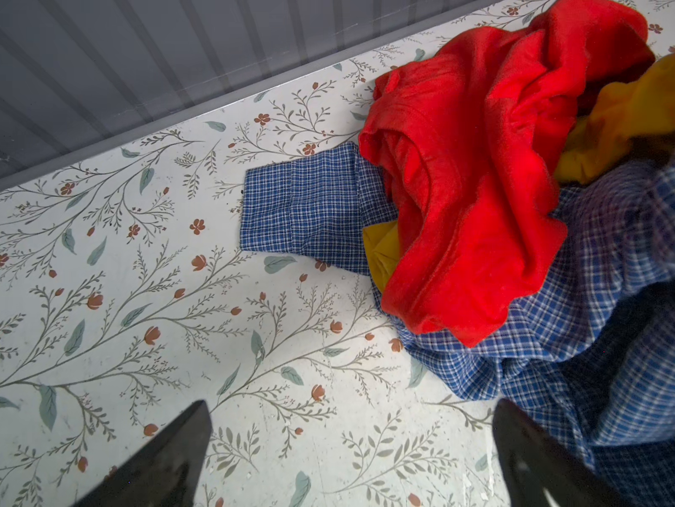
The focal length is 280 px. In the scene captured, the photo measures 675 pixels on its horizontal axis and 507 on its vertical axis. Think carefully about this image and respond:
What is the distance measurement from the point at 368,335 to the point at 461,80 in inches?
8.21

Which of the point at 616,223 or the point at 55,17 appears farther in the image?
the point at 55,17

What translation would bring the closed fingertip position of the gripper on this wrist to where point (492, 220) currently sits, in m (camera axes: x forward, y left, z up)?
(0.060, -0.083, 0.068)

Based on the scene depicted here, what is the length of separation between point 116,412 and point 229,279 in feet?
0.456

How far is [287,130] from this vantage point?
0.344 meters

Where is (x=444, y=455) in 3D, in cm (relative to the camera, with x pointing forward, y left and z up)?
(21.8, -8.4, -14.7)

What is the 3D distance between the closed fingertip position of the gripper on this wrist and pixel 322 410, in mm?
162

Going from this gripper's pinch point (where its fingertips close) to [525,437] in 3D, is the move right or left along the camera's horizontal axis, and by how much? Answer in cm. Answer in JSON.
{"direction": "right", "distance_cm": 4.7}

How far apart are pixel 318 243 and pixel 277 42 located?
27.0cm

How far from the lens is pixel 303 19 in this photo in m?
0.362

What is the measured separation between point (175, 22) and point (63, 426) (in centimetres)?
38.8

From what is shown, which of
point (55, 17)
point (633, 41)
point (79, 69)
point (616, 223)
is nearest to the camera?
point (616, 223)

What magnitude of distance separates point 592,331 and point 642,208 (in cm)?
5.6

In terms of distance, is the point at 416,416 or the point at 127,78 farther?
the point at 127,78

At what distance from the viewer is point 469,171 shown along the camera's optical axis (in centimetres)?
17.9

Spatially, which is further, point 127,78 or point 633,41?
point 127,78

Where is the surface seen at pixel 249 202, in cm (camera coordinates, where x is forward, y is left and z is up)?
(30.8, 9.4, 5.1)

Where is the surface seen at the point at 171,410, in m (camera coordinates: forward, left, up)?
(0.252, 0.143, -0.126)

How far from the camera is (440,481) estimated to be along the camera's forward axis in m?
0.213

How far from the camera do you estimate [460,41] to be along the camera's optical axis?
230 millimetres

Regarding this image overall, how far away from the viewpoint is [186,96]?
391mm

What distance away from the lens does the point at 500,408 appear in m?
0.088

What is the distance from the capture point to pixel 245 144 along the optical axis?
1.126ft

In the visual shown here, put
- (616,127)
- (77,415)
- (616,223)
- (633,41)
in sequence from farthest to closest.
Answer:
1. (77,415)
2. (633,41)
3. (616,127)
4. (616,223)

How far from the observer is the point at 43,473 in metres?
0.245

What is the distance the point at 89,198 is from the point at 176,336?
19.8 cm

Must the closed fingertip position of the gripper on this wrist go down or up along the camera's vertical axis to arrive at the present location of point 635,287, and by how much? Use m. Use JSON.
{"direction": "up", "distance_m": 0.037}
